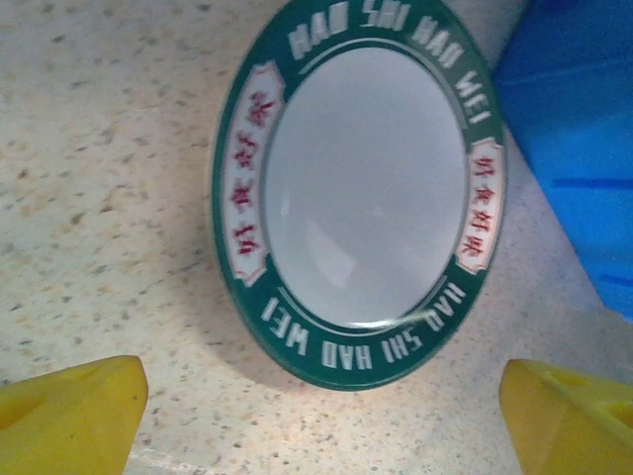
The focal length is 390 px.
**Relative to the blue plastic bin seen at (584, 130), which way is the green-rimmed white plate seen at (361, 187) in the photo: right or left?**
left

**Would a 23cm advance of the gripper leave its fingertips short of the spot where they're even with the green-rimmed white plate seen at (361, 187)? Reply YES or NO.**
NO

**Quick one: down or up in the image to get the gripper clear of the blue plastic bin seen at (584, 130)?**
down

